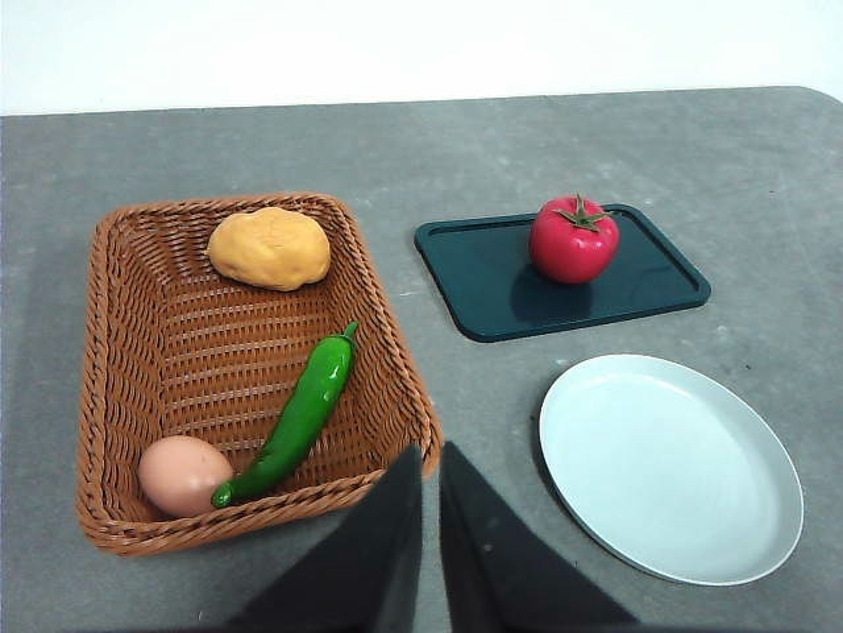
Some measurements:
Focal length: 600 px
How wide is the orange-yellow fruit, so I know how far to open the claw?
A. 0.135 m B. 0.063 m

B.

How wide is the brown wicker basket, so I know how far to open the claw?
A. 0.198 m B. 0.668 m C. 0.108 m D. 0.364 m

A.

Quick question, how long is the orange-yellow fruit?
A. 0.092 m B. 0.045 m C. 0.065 m D. 0.031 m

A.

Give the 3D distance separating the brown wicker basket near (116, 383) and the orange-yellow fruit near (270, 245).
A. 0.325 m B. 0.100 m C. 0.148 m D. 0.219 m

C.

Between the green chili pepper and the orange-yellow fruit, which is at greater depth?
A. the orange-yellow fruit B. the green chili pepper

A.

